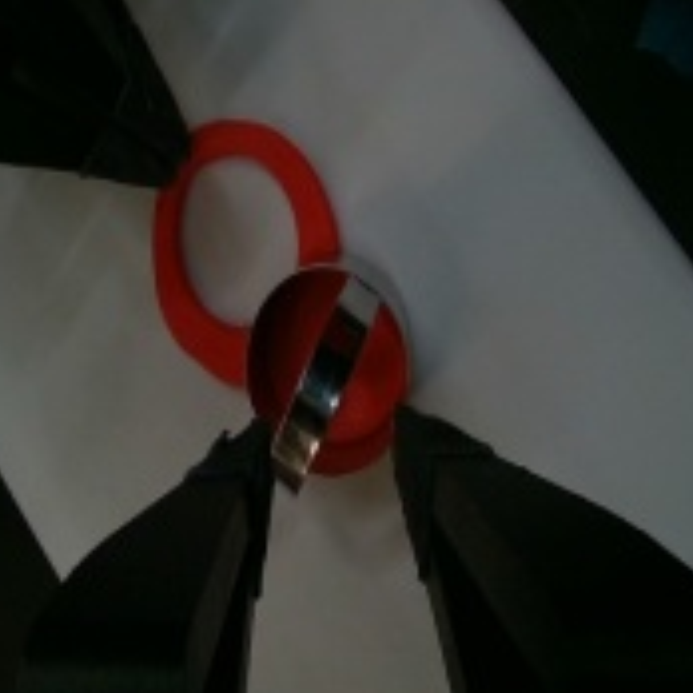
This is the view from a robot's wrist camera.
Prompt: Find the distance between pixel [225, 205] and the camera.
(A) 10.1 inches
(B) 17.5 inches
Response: A

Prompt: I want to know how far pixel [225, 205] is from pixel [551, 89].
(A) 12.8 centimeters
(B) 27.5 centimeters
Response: A

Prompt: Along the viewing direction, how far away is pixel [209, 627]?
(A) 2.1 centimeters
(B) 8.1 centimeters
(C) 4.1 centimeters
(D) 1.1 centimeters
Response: B

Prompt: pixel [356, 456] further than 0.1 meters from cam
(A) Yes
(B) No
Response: A

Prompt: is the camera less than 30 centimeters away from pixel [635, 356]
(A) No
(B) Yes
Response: B

